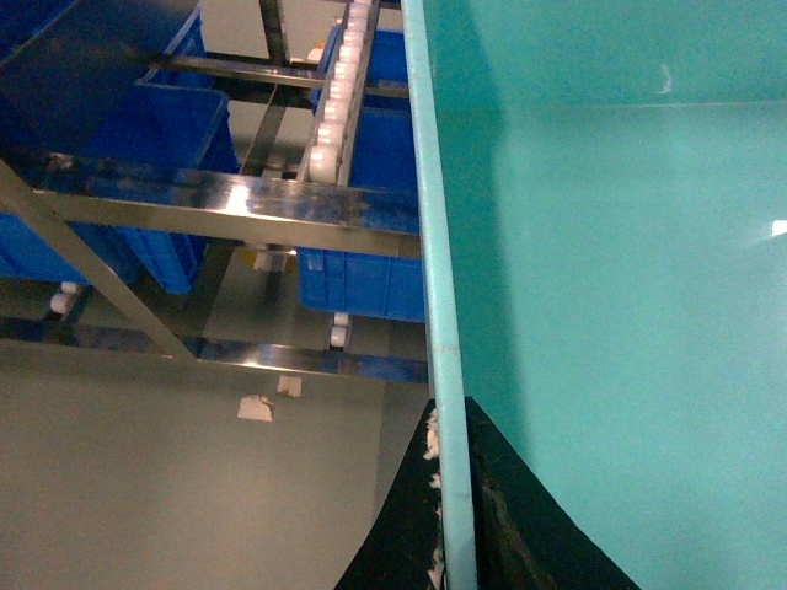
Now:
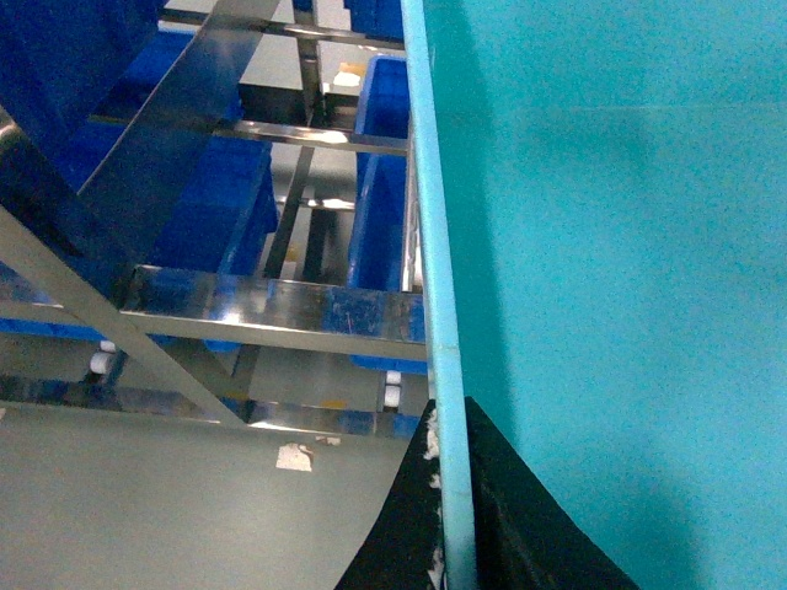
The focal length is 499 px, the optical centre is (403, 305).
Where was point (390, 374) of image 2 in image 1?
[337, 316]
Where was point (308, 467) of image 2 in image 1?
[268, 417]
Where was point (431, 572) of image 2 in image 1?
on the gripper
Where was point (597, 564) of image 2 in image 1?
on the gripper
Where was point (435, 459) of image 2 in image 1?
on the gripper
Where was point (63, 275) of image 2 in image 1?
out of view
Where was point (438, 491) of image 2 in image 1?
on the gripper
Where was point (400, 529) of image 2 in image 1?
on the gripper
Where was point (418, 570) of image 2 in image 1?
on the gripper
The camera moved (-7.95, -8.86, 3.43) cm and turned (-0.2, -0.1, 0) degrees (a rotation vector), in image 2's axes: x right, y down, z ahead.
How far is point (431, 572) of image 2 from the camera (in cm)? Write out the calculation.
Same point in image 1: it moves with the camera, so can't triangulate
Estimated depth ≈ 6.1 cm
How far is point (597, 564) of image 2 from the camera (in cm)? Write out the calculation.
Same point in image 1: it moves with the camera, so can't triangulate
Estimated depth ≈ 6.2 cm
